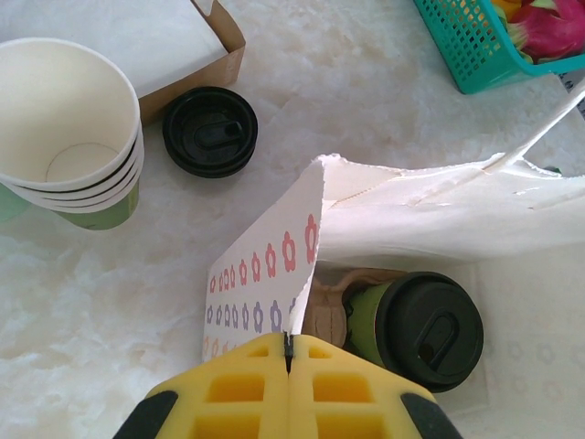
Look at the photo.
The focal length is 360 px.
Question: Hit the bag located at (496, 223) sideways toward the nearest side edge of the frame. Which way is that, left or right?
Answer: right

Question: If the bag located at (496, 223) must end up exactly halfway across the photo, which way does it travel, right or left?
Answer: left

